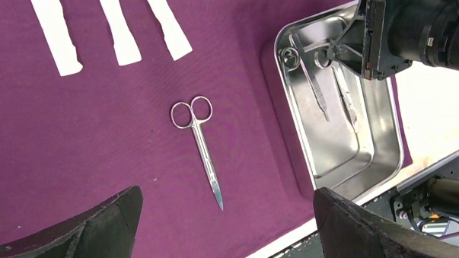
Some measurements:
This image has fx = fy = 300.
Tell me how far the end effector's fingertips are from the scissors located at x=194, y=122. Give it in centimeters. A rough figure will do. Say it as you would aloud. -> Twenty centimetres.
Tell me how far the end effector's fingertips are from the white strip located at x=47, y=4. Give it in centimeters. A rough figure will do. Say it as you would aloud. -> Twenty-five centimetres.
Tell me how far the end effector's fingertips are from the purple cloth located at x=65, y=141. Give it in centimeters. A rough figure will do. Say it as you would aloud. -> Twenty-one centimetres.
